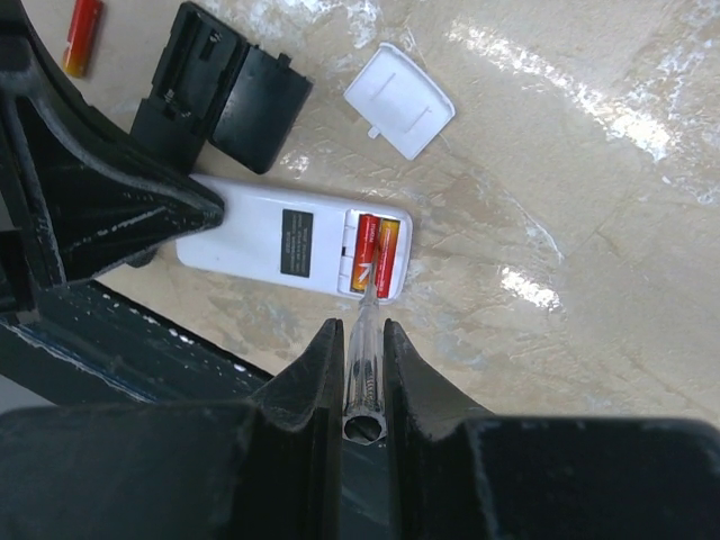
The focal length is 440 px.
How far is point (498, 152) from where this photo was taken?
223 mm

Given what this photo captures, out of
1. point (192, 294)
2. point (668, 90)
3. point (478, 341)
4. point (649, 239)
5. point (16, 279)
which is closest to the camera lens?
point (16, 279)

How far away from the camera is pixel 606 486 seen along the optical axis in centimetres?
3.1

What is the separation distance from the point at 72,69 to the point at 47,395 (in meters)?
0.236

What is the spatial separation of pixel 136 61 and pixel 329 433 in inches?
9.79

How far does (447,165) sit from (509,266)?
6.4cm

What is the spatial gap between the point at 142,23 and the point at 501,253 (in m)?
0.228

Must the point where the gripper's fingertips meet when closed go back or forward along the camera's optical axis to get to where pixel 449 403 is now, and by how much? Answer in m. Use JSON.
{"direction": "back", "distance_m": 0.069}

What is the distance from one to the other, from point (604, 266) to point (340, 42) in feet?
0.584

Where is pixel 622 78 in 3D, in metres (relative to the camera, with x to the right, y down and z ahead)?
(0.117, -0.092, 0.202)

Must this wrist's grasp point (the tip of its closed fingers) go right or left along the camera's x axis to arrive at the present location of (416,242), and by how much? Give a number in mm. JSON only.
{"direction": "right", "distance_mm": 28}

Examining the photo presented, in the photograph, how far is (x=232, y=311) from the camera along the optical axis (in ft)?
0.932

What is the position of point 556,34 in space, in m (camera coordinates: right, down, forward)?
(0.086, -0.111, 0.201)

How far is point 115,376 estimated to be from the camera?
31.3 cm

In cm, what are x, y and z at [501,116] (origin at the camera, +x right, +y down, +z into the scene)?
(6.5, -7.9, 21.7)

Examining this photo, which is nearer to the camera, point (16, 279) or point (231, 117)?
point (16, 279)

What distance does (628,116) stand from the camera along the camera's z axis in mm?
207

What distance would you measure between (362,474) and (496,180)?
213 mm

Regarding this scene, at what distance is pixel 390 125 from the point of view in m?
0.226

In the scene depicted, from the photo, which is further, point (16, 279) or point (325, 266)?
point (325, 266)

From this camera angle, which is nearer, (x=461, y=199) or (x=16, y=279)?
(x=16, y=279)

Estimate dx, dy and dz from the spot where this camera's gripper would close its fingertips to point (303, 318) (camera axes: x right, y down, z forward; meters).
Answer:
(-0.040, 0.008, 0.127)

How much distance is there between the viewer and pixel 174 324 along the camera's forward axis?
0.973ft

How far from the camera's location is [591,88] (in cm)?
20.6

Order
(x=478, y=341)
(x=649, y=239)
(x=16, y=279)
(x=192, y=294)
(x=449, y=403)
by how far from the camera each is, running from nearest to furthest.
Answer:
(x=449, y=403) < (x=16, y=279) < (x=649, y=239) < (x=478, y=341) < (x=192, y=294)

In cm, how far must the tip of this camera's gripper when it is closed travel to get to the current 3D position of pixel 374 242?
9.2

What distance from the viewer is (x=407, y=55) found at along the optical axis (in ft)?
0.706
